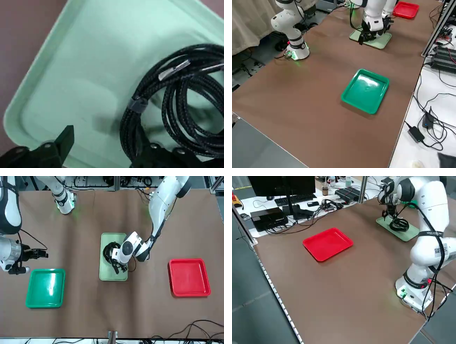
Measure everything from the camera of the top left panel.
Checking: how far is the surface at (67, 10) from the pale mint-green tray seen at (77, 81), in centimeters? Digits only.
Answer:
8.3
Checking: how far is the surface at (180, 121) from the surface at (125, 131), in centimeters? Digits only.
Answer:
6.7
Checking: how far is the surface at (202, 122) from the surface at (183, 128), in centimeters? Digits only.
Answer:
3.8
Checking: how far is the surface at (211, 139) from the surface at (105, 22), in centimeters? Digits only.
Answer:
19.5
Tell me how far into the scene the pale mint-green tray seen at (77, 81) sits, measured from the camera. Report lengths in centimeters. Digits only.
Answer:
17.0
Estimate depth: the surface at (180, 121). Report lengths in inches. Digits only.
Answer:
6.5
